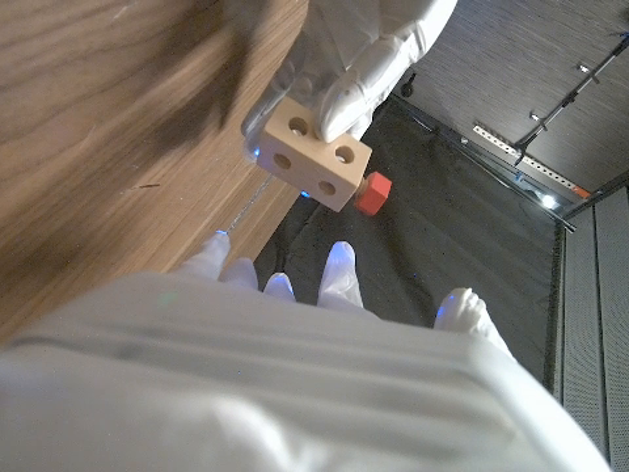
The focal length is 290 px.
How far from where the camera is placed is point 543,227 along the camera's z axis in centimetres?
103.8

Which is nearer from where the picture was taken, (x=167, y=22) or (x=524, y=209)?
(x=167, y=22)

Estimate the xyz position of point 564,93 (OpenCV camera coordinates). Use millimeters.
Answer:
(1427, -750, 1725)

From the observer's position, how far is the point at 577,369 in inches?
56.89

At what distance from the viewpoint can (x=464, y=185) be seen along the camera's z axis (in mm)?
1022

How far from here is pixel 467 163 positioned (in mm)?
1080

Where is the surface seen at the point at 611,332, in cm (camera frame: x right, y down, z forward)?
(144.0, 43.4, 143.3)

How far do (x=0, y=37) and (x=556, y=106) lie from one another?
236.1 cm

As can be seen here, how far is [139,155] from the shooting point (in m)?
0.20

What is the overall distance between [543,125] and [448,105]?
571 millimetres

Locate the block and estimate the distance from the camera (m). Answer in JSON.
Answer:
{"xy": [315, 156], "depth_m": 0.168}

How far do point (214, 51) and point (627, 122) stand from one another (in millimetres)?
2358

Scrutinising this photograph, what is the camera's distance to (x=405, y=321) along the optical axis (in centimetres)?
73.4

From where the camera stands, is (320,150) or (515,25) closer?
(320,150)

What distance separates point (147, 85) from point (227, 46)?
0.08 m

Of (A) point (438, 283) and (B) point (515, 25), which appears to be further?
(B) point (515, 25)

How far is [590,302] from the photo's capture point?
1.59 m

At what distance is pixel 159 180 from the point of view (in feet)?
0.75

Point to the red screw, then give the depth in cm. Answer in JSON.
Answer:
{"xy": [374, 193], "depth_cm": 18.4}
